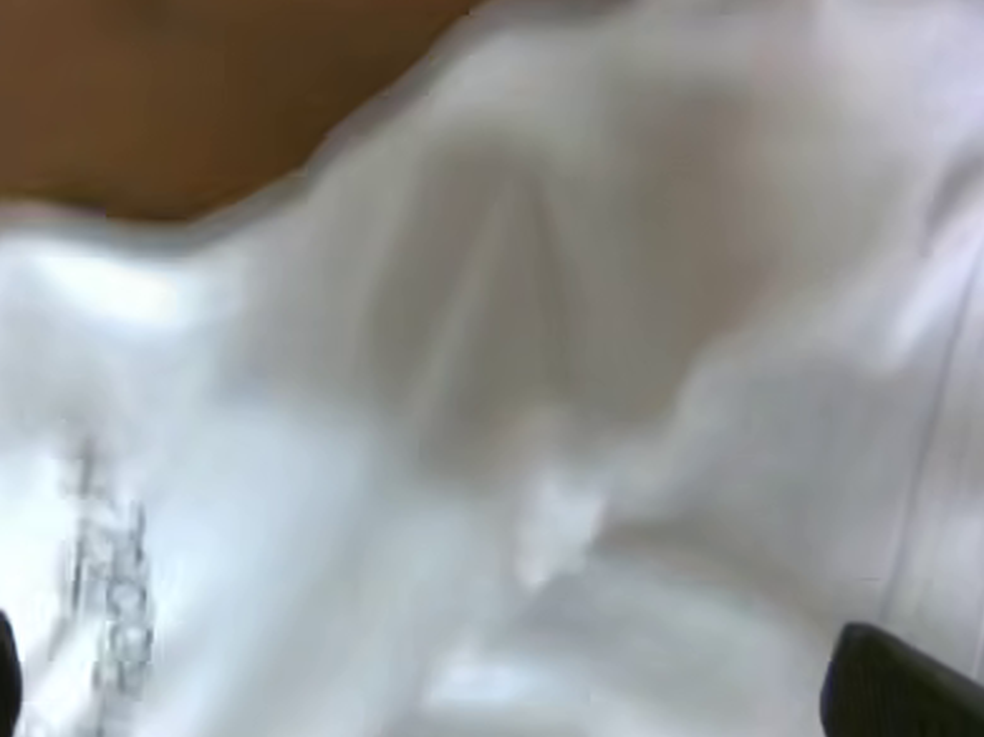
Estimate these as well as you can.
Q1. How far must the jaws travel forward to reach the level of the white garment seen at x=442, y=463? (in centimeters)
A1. 11.5

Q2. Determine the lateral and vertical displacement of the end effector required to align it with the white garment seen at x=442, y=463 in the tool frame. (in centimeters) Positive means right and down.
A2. 0.5, 3.7

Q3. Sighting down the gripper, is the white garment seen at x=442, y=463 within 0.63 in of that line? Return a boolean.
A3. false

